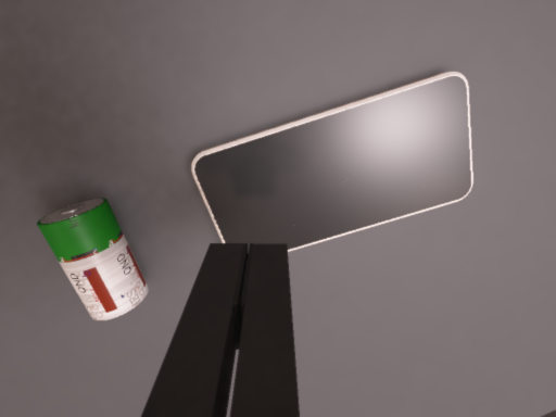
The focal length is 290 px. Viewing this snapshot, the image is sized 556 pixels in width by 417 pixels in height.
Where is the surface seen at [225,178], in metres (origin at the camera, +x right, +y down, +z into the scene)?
(-0.029, -0.016, 0.160)

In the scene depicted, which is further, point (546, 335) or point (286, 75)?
point (546, 335)

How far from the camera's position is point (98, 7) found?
5.30 inches

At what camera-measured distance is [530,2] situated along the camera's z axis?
5.66 inches

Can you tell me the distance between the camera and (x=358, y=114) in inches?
5.95

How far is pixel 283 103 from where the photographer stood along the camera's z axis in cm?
15.5

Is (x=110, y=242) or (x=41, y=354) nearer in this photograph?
(x=110, y=242)

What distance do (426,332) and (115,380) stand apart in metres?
0.241

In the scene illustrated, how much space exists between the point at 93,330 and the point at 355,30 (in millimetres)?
249

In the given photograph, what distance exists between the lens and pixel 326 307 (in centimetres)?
20.8

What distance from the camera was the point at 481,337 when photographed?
227mm

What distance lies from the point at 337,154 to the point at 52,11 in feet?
0.499

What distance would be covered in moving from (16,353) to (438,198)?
305mm

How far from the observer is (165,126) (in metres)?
0.156

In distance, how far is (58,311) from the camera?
19.6 centimetres

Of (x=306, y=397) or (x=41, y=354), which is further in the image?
(x=306, y=397)

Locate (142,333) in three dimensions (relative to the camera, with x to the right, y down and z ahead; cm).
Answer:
(-9.7, 9.0, 20.8)
